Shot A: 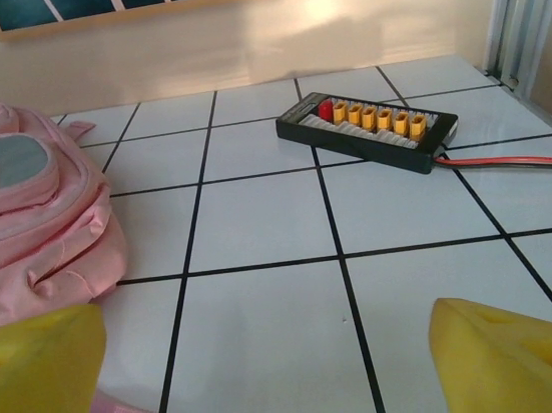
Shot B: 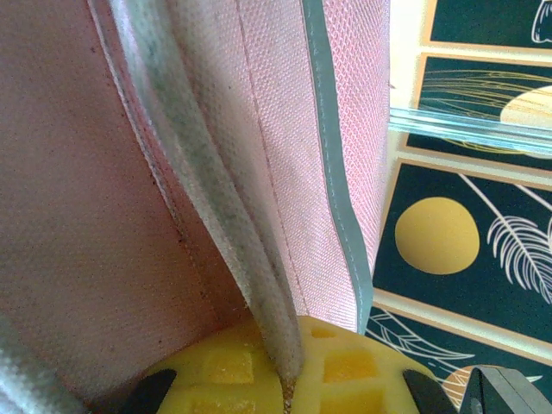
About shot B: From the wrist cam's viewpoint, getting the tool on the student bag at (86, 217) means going up.
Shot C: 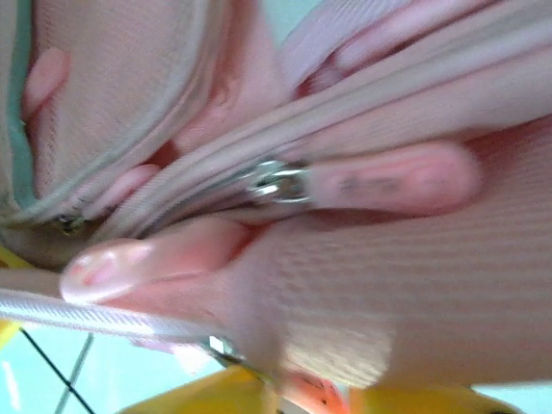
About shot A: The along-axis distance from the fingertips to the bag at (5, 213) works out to 0.114 m.
